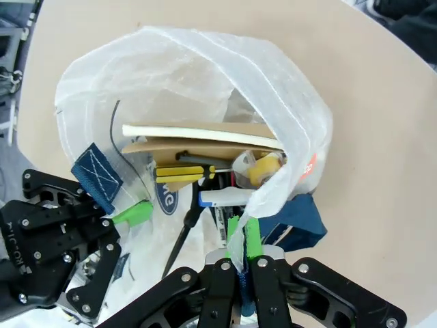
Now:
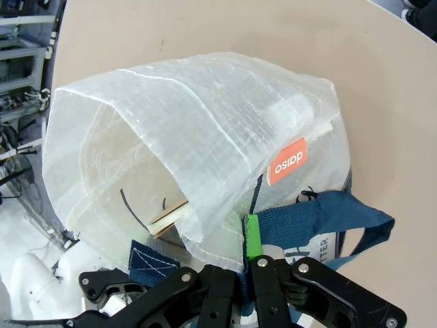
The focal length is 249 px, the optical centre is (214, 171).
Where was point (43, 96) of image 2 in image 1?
[15, 77]
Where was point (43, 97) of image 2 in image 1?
[14, 79]
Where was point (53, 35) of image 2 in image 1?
[32, 16]
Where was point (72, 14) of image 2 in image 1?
out of view
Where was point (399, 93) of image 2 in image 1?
[365, 89]
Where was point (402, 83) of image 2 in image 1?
[368, 79]
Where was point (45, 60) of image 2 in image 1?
[20, 41]
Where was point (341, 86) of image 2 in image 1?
[308, 78]
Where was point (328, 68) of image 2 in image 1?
[297, 61]
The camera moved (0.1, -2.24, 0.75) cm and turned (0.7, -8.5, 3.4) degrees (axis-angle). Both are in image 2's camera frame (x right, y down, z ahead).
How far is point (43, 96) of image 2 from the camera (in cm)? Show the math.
In image 1: (15, 77)
Lens distortion: too large to triangulate
Depth ≈ 216.0 cm
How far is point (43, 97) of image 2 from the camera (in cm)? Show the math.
In image 1: (14, 79)
Lens distortion: too large to triangulate
Depth ≈ 214.6 cm
